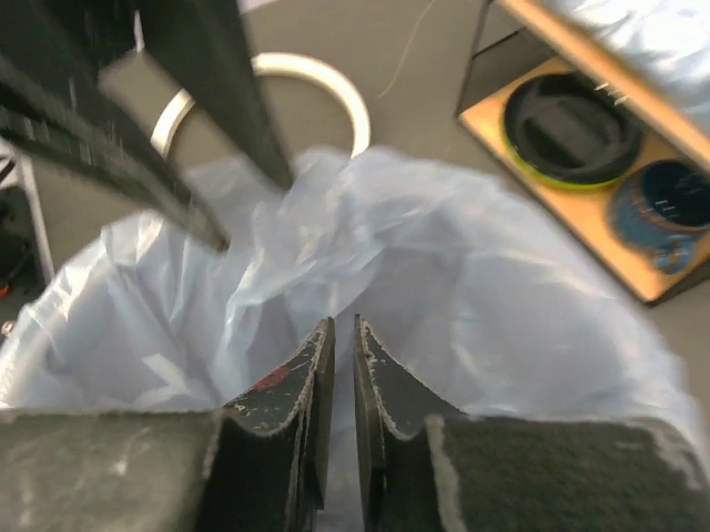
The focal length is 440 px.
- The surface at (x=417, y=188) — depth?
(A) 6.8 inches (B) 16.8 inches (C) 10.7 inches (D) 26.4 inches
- (A)
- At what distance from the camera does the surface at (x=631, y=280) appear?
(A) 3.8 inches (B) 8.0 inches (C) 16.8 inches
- (C)
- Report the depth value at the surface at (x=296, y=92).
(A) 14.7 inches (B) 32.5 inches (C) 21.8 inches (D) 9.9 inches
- (C)
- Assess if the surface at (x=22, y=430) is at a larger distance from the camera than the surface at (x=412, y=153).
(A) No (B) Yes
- (A)
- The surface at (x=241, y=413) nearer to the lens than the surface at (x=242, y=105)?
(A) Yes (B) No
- (A)
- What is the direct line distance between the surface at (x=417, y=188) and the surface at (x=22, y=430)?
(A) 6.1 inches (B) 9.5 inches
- (A)
